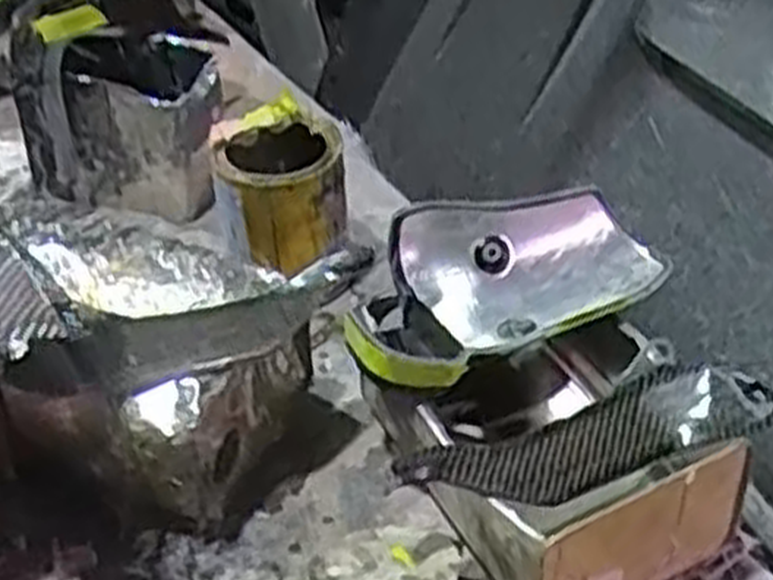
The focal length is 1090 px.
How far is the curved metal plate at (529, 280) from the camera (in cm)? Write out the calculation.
Edges: (397, 289), (666, 263)
Actual span ~ 18.7 cm
Span in the image = sqrt((666 - 397)**2 + (289 - 263)**2) = 270 px
Depth = focal length * actual span / span in the image = 1090 * 18.7 / 270 = 75.5 cm
